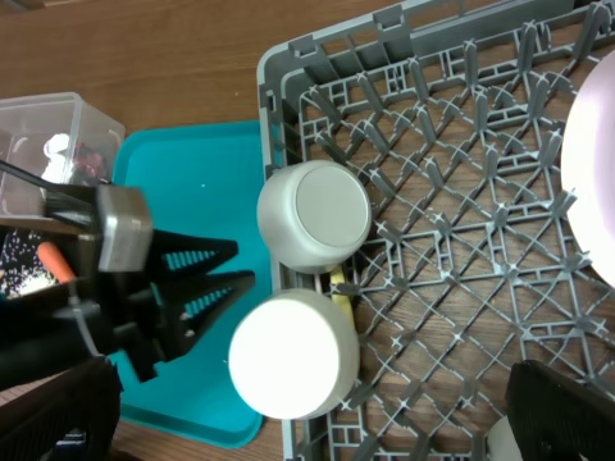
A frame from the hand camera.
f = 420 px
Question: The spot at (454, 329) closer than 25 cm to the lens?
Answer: No.

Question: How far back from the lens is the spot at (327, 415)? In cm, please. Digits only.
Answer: 44.3

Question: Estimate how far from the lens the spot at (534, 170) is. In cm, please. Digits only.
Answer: 40.9

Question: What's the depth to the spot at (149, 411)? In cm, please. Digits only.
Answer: 55.0

